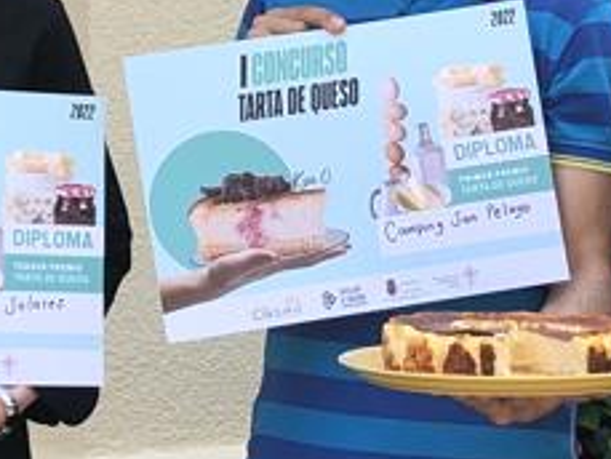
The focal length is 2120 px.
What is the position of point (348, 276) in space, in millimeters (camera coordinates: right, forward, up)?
(62, 3086, -68)

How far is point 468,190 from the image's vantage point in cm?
304

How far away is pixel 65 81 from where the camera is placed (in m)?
2.99

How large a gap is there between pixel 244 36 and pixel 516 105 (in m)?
0.49

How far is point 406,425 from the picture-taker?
310 cm

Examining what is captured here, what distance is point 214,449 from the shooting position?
4692 mm

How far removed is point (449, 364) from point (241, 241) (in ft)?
1.37

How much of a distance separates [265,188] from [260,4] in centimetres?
35

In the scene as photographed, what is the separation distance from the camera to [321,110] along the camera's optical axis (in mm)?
3092

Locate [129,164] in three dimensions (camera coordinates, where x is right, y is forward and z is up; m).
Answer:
(-0.37, 4.53, 0.14)

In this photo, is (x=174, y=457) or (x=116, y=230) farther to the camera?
(x=174, y=457)

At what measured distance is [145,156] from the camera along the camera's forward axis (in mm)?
3131

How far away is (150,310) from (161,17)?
0.63 metres

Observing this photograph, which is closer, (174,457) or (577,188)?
(577,188)

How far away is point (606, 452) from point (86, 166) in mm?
2098

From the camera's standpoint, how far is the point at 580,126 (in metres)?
3.06

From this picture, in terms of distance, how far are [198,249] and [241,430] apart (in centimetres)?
167

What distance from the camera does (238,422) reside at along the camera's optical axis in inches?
186

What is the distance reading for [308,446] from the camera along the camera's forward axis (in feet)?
10.3

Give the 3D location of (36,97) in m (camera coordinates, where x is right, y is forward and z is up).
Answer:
(-0.36, 2.87, 0.18)
